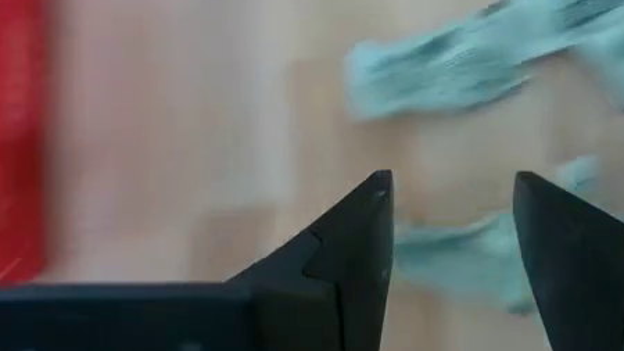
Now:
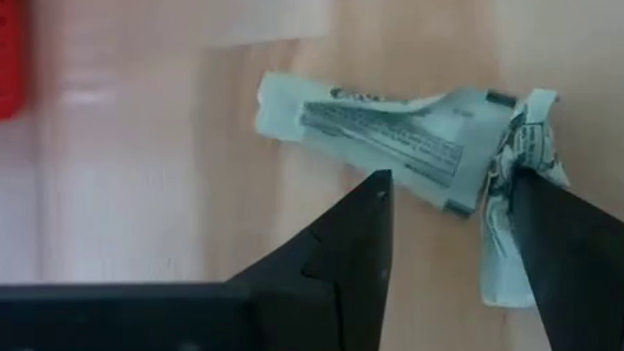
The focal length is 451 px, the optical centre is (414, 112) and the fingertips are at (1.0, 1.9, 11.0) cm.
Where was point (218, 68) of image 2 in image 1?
[208, 233]
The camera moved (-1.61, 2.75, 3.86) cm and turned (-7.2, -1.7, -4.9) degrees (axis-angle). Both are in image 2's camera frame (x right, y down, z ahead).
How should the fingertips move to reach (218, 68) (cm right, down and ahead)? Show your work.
In image 1: (208, 233)
Lens distortion: small
Corrected for the turn = (208, 233) rotated by (7.2, 1.7, 4.9) degrees = (222, 156)
Parallax in y = 156 - 68 = 88 px
Pixels from centre = 156 - 112 = 44 px
Depth = (focal length × move down - pixels from centre × move ahead) / parallax = (451 × 2.75 - 44 × 3.86) / 88 = (1240.25 - 169.84) / 88 = 1070.41 / 88 = 12.2 cm
Right of the camera = (x - centre x) × depth / focal length = (218 - 414) × 12.2 / 451 = -5.3 cm
Down from the camera = (y - centre y) × depth / focal length = (68 - 112) × 12.2 / 451 = -1.2 cm
Offset = (right, down, depth) - fingertips = (-5.3, -1.2, 12.2) - (1.0, 1.9, 11.0) = (-6.3, -3.1, 1.2) cm
Between the fingers? no
